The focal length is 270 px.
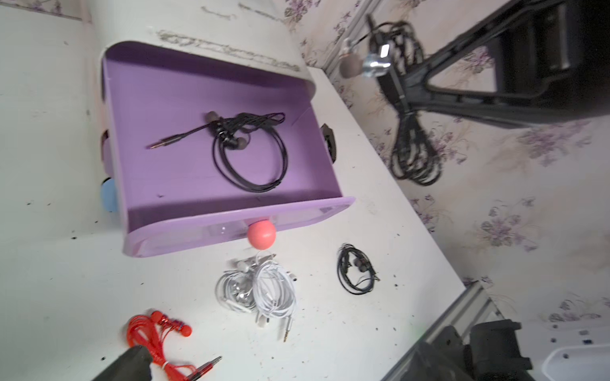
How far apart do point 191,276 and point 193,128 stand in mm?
181

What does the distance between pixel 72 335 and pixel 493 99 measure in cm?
38.1

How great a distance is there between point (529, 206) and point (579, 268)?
14.2 centimetres

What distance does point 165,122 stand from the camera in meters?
0.236

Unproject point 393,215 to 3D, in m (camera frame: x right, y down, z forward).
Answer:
(0.205, 0.059, 0.660)

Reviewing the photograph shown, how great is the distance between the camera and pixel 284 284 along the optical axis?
392 mm

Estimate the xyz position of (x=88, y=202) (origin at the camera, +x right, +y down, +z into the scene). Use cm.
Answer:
(-26.6, 1.4, 30.4)

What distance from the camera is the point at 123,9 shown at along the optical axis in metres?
0.186

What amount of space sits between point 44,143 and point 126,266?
185 mm

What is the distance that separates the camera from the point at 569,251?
604 millimetres

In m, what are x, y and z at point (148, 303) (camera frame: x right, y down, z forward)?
(-0.179, 0.121, 0.285)

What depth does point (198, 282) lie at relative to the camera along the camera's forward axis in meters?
0.329

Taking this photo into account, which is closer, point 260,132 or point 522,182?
point 260,132

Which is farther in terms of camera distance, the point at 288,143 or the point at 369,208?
the point at 369,208

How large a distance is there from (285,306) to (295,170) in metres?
0.185

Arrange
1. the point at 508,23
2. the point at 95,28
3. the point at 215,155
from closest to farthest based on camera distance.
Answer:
the point at 508,23 → the point at 95,28 → the point at 215,155

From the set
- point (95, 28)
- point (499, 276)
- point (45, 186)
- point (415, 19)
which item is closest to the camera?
point (95, 28)

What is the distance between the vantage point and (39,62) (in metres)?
0.364

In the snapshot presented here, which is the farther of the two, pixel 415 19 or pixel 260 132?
pixel 415 19

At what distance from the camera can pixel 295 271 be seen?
1.384ft

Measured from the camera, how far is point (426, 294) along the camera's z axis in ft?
1.878

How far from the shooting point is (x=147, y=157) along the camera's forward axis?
0.214 meters

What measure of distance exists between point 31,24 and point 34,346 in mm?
448
